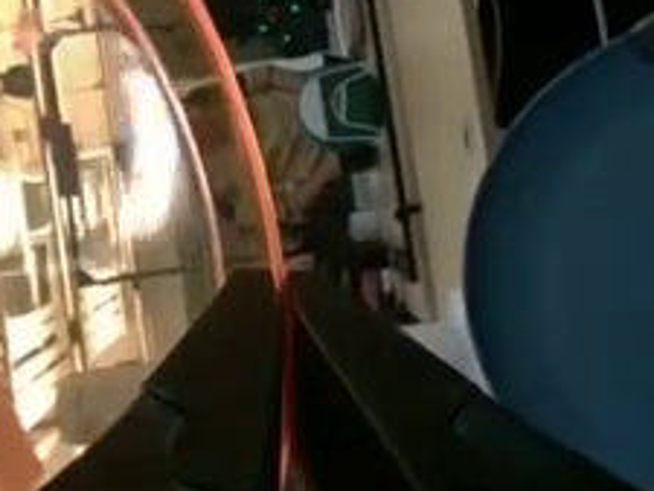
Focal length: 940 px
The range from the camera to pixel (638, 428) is 0.50m.
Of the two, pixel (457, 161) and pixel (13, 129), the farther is pixel (457, 161).
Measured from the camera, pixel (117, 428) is 0.07m away.
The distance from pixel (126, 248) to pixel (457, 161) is 1.92m.
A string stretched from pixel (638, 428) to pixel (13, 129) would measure 0.43m.
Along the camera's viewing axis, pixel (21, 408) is 0.13m out.
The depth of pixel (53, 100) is 0.13m.
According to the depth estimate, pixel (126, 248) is 0.13m from the camera.
